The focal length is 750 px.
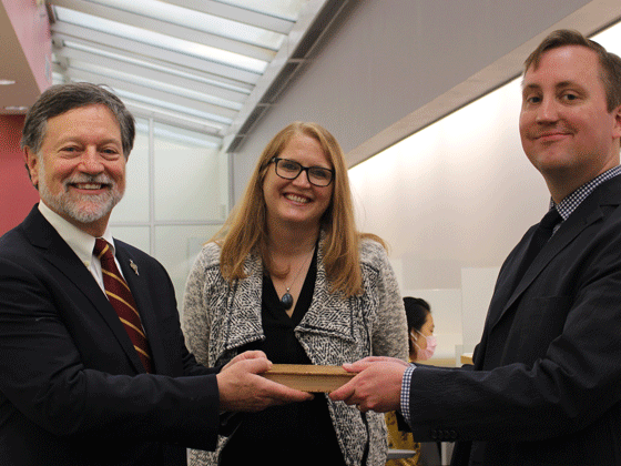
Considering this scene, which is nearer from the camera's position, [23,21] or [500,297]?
[500,297]

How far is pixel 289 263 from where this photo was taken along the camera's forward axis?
7.09ft

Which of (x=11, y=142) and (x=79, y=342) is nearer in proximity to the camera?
(x=79, y=342)

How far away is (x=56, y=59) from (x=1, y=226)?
3018mm

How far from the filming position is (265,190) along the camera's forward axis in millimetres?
2154

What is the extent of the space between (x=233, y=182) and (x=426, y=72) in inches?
355

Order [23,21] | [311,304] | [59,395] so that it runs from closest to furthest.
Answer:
[59,395], [311,304], [23,21]

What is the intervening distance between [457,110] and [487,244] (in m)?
0.99

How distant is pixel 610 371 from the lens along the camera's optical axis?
1.28m

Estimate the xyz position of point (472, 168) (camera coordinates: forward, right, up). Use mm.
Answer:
(5663, 1228, 490)

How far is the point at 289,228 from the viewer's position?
2.13 meters

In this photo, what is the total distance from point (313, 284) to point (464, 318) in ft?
9.94

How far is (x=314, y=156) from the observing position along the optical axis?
2099 mm

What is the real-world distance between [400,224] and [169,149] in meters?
7.02

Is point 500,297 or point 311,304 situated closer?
point 500,297

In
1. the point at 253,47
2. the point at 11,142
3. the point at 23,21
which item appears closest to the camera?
the point at 23,21

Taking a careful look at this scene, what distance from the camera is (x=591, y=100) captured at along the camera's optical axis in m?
1.54

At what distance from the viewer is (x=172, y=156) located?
13.4 m

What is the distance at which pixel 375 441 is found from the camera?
2.01 m

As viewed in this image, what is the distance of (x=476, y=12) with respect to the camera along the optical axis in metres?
4.05

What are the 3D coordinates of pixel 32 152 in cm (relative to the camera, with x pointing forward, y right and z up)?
(167, -61, 18)

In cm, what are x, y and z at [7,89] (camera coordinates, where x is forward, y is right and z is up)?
(828, -329, 156)

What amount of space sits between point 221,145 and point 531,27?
10538 mm
